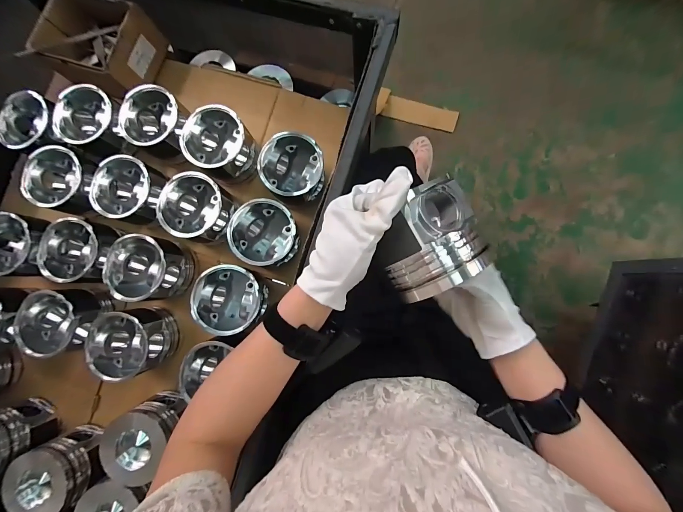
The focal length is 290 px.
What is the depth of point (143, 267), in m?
0.49
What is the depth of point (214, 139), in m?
0.51
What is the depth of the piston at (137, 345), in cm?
52.8
